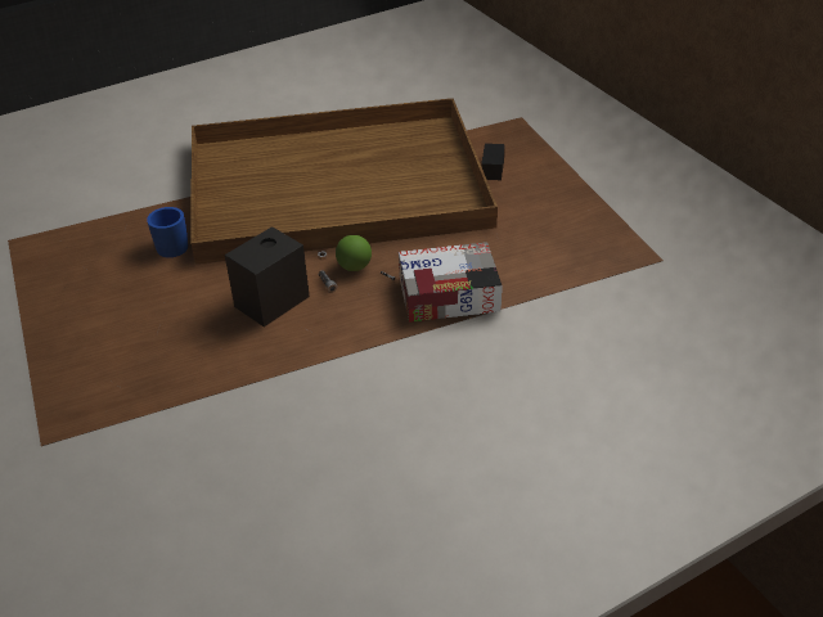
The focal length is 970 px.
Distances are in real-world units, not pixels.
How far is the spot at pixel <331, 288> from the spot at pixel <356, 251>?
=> 4.9cm.
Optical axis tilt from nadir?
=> 49°.
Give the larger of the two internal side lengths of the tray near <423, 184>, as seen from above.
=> 34.5cm.
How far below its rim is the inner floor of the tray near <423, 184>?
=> 2.7cm.
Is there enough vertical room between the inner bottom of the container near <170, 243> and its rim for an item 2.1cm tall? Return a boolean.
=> True
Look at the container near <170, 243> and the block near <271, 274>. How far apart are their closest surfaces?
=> 11.5cm.
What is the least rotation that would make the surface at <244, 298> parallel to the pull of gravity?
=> 0°.
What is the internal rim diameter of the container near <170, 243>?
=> 3.4cm.
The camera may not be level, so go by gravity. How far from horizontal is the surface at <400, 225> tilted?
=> 89°.
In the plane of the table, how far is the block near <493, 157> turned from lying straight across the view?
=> 82°.
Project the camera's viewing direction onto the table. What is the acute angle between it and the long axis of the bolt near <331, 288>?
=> 26°.
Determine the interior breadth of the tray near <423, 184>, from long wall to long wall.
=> 25.2cm.
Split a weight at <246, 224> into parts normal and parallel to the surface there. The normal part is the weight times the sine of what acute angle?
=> 90°.
